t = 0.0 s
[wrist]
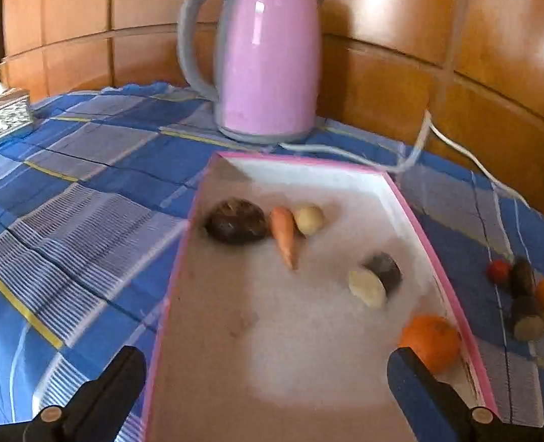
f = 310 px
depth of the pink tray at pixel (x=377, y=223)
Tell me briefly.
29.2 cm.
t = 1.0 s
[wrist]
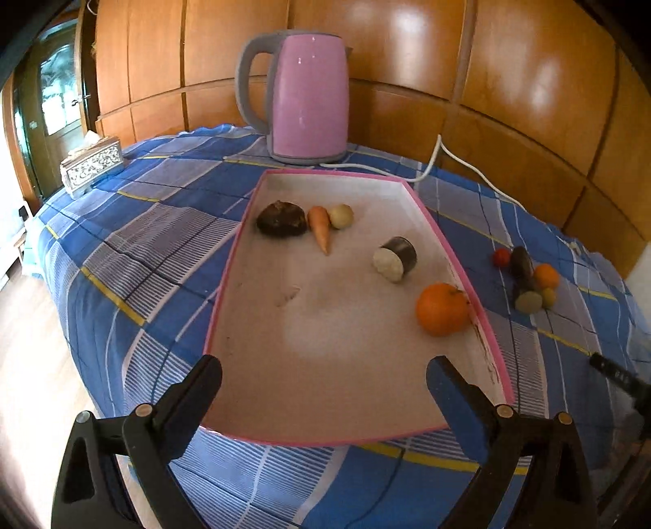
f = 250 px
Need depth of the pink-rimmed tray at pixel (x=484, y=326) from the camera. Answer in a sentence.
It's about 15.6 cm away.
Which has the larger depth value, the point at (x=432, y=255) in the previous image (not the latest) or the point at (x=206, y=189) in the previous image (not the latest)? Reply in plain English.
Farther: the point at (x=206, y=189) in the previous image (not the latest)
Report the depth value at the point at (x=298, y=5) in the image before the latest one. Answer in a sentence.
The depth is 32.4 cm.
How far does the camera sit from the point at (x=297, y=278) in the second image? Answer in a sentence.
The depth is 20.9 cm.
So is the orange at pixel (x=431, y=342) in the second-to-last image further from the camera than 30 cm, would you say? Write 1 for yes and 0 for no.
0
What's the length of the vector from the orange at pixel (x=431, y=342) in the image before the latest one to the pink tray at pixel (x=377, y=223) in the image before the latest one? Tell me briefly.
Estimated: 15.5 cm.
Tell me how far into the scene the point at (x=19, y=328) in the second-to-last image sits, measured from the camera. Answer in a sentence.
It's 16.0 cm away.
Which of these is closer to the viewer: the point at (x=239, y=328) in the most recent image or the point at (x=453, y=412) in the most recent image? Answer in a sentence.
It looks like the point at (x=453, y=412) in the most recent image is nearer.
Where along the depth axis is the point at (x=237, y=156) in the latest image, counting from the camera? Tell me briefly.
41.9 cm from the camera.
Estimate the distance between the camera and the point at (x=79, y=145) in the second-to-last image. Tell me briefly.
Somewhere near 41.0 cm.
